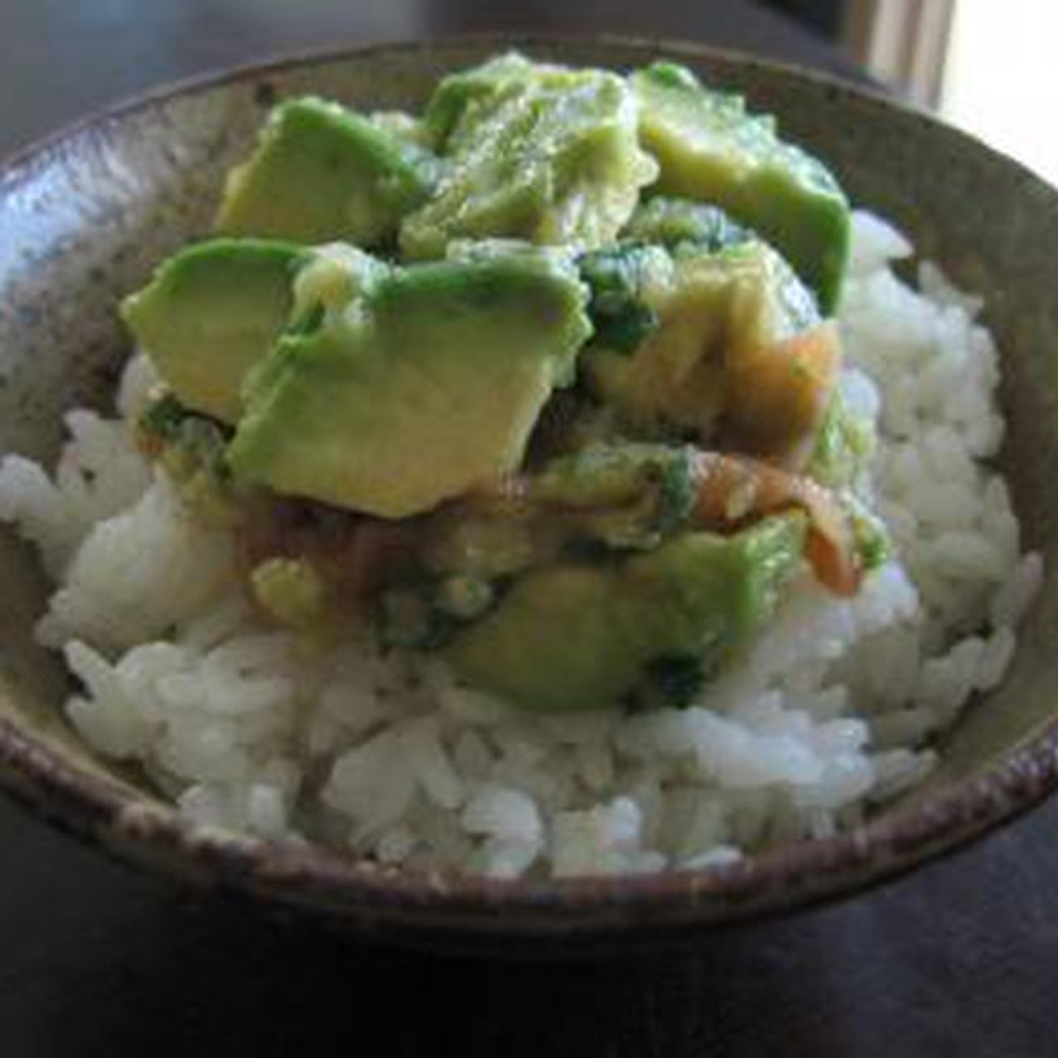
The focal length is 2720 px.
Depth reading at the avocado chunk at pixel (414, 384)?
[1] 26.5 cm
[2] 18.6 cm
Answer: [1] 26.5 cm
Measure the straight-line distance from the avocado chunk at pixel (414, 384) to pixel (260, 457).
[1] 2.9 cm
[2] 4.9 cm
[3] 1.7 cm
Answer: [3] 1.7 cm
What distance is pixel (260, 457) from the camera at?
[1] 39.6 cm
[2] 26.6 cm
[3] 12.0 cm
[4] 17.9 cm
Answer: [2] 26.6 cm
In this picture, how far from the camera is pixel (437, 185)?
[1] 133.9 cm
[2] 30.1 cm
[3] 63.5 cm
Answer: [2] 30.1 cm
